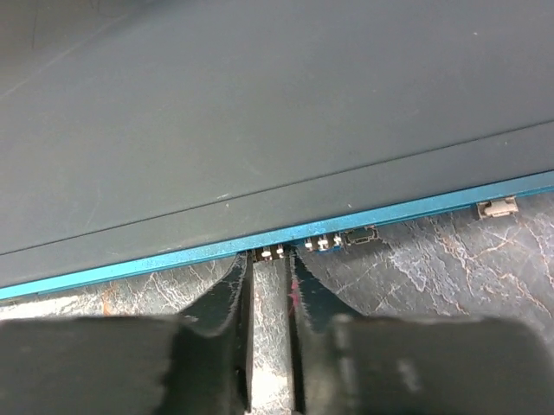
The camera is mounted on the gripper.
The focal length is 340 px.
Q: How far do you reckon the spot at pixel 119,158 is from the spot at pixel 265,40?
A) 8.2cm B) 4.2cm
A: A
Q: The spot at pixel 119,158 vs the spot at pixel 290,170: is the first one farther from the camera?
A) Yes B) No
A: A
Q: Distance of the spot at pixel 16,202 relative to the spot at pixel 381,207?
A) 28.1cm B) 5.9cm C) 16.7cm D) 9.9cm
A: C
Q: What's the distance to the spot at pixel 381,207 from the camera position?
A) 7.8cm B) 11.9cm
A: B
